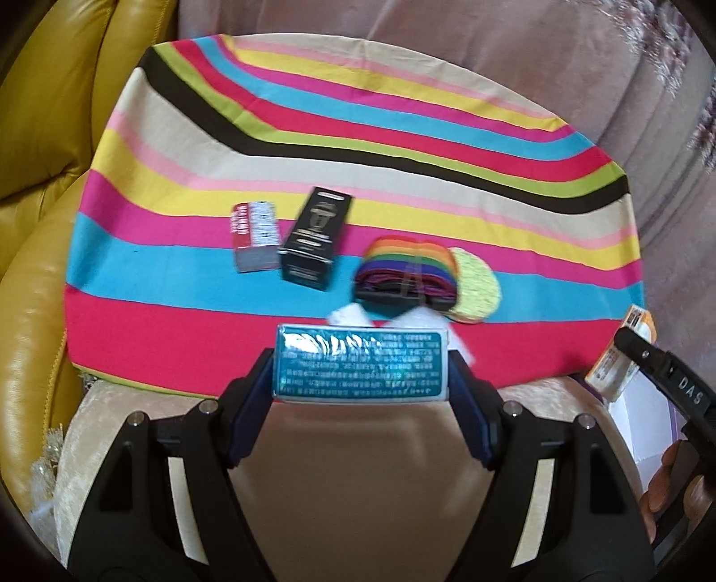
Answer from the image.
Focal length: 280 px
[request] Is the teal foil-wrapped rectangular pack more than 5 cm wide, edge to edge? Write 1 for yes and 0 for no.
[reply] 0
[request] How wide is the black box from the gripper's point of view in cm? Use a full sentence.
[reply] The width across the black box works out to 3.5 cm.
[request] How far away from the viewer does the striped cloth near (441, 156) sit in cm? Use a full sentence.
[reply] In camera coordinates, the striped cloth near (441, 156) has a depth of 43.0 cm.
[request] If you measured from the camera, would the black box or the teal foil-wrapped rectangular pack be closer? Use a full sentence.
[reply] In this photo, of the black box and the teal foil-wrapped rectangular pack, the one closer to the camera is the teal foil-wrapped rectangular pack.
